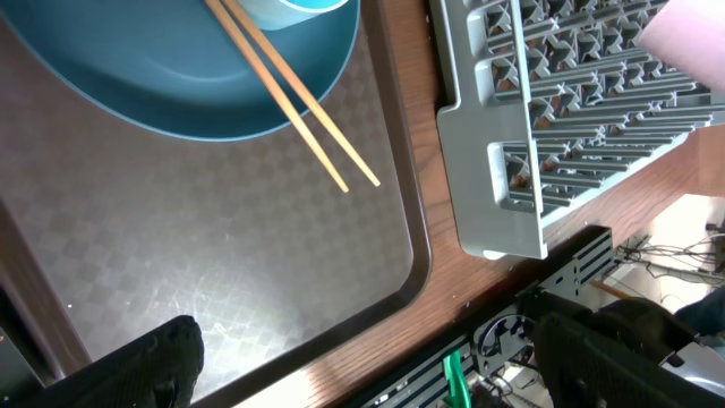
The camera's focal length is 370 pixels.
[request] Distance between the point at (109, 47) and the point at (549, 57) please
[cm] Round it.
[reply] approximately 44 centimeters
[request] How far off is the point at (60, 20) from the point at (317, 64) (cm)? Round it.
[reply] approximately 15 centimeters
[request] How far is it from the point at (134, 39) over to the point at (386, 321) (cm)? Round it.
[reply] approximately 30 centimeters
